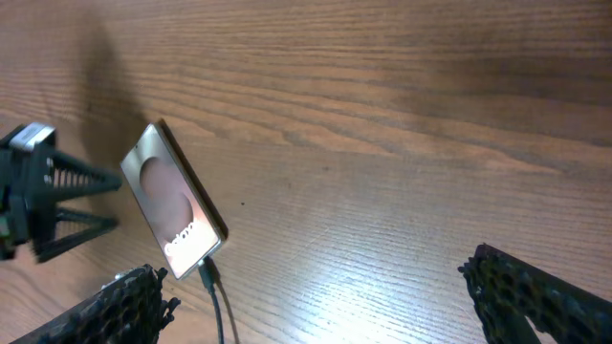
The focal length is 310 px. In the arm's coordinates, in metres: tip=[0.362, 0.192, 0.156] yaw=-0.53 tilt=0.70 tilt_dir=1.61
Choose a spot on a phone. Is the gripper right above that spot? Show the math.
Phone: at (179, 211)
Going straight down, the gripper lands at: (389, 242)
Error right in the picture: about -0.212 m
Error up in the picture: about 0.023 m
Picture right, in the arm's axes = (cos(yaw), sin(yaw)) = (cos(-0.53), sin(-0.53)) = (0.863, -0.506)
Picture up, in the arm's axes = (-sin(yaw), cos(yaw)) = (0.506, 0.863)
Move = error right * picture right + error up * picture up = -0.212 * (0.863, -0.506) + 0.023 * (0.506, 0.863) = (-0.171, 0.127) m
Target = tip + move = (0.362, 0.192) + (-0.171, 0.127) = (0.191, 0.319) m
Length of the move = sqrt((-0.171)^2 + 0.127^2) = 0.213 m
Lined up (within 0.02 m)? 0.213 >= 0.02, so no
